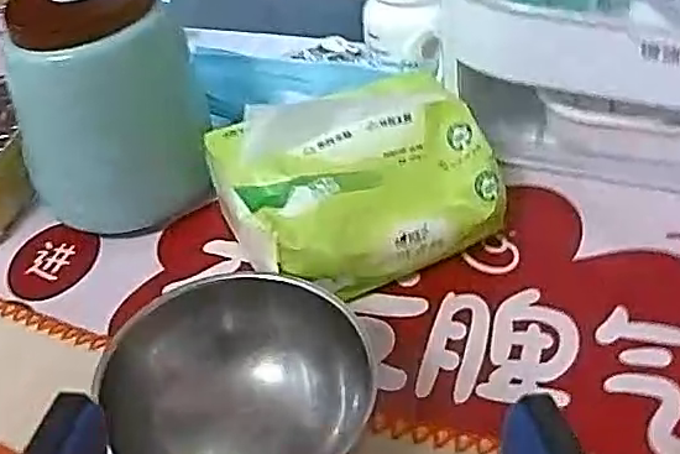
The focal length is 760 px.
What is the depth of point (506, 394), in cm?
33.1
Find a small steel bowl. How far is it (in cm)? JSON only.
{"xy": [235, 391], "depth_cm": 31.0}
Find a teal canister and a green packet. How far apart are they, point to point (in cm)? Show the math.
Teal canister: at (98, 56), depth ~ 36.9 cm
Green packet: at (351, 189), depth ~ 36.0 cm
Offset in the image plane ~ 14.4 cm
Depth offset = 36.9 - 36.0 = 0.9 cm
Straight-line distance = sqrt(offset in the image plane**2 + depth offset**2) = sqrt(14.4**2 + 0.9**2) = 14.4 cm
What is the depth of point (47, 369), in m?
0.367
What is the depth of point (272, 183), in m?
0.364
